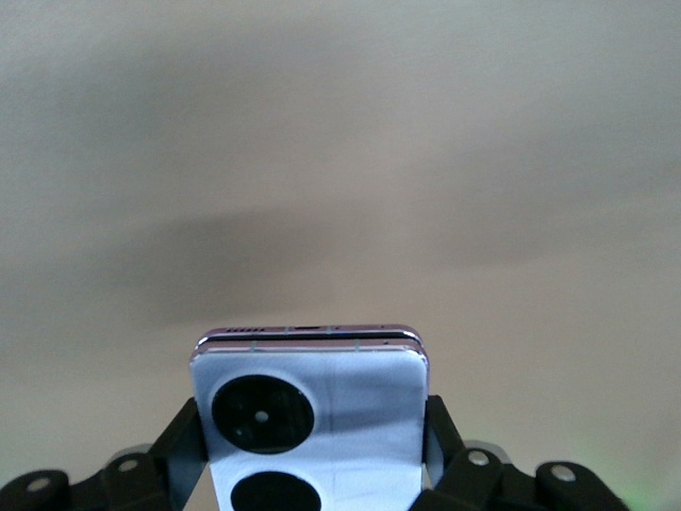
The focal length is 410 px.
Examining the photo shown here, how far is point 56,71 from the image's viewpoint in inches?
9.57

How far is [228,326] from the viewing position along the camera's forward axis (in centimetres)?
35.1

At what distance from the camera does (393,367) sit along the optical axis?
0.13 m

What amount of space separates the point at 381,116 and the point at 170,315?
0.23 m

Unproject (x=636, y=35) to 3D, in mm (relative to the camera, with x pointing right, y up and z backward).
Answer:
(179, 135, -250)

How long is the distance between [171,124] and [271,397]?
0.21 meters

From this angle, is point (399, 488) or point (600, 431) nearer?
point (399, 488)

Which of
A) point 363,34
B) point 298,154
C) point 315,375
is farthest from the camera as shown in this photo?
point 298,154

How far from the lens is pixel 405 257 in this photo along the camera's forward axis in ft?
1.06

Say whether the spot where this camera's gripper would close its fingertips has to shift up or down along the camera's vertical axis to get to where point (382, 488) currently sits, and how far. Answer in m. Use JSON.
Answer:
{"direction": "down", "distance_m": 0.021}

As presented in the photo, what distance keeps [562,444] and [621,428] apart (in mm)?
67

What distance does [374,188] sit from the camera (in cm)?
29.3

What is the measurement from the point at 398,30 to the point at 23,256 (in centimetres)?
30.9

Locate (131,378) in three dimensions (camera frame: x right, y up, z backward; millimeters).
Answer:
(-195, -112, -376)

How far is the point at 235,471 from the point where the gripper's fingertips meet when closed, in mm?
38

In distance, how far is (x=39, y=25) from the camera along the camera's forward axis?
0.23 meters

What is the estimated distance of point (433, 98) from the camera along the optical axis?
263mm

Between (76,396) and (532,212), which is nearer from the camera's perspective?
(532,212)

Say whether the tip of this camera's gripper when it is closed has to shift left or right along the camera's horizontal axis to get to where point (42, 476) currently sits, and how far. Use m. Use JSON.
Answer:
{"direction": "left", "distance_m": 0.063}

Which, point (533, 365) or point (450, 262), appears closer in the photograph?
point (450, 262)

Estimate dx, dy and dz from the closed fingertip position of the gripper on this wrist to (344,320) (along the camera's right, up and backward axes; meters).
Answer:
(0.012, 0.005, -0.192)

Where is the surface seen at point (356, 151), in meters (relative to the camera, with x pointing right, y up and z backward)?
(0.009, 0.071, -0.278)

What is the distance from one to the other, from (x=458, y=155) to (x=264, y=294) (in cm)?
18.3

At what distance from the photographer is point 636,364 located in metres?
0.41

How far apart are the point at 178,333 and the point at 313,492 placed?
24.7 cm

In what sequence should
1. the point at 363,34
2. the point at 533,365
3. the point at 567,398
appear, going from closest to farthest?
1. the point at 363,34
2. the point at 533,365
3. the point at 567,398

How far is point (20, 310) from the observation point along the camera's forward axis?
330mm
